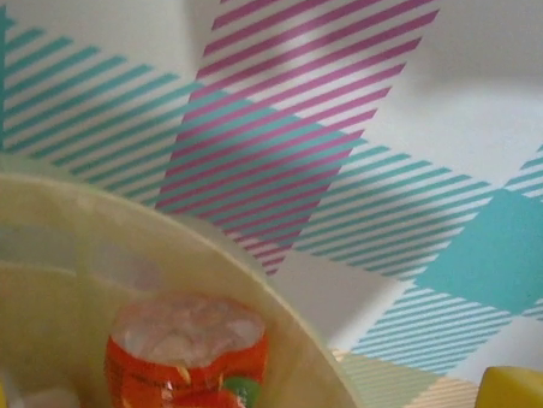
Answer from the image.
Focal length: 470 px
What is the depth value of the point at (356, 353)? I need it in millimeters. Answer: 371 millimeters
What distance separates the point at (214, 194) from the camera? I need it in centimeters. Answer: 26.7 centimeters
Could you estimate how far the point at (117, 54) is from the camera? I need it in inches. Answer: 8.4 inches
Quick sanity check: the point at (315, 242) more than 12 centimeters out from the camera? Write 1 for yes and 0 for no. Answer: 1
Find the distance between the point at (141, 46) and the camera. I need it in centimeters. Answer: 21.1 centimeters
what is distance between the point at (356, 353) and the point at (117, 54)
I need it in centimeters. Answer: 27.9 centimeters
